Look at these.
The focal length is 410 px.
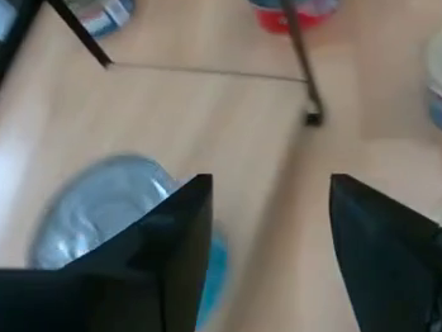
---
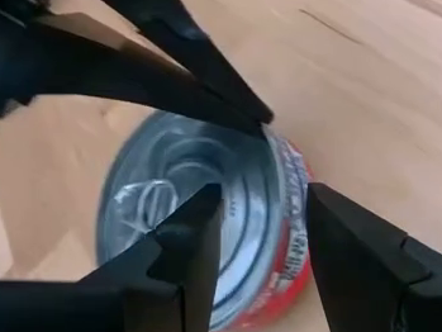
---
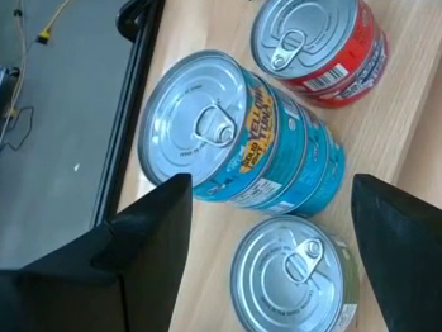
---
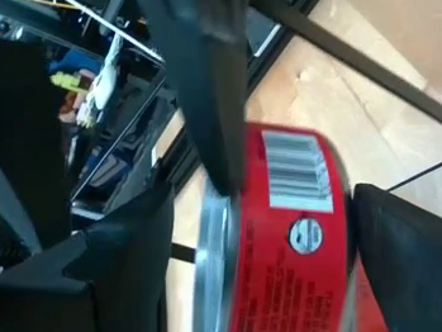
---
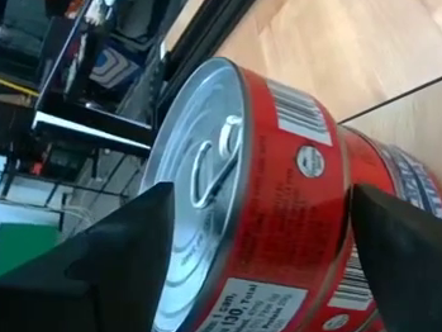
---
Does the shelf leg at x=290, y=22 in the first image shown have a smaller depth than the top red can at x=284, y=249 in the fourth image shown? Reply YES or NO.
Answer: NO.
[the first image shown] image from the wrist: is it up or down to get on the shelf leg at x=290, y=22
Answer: up
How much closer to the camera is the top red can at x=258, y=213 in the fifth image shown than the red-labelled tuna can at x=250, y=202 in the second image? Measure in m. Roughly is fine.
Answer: 0.03
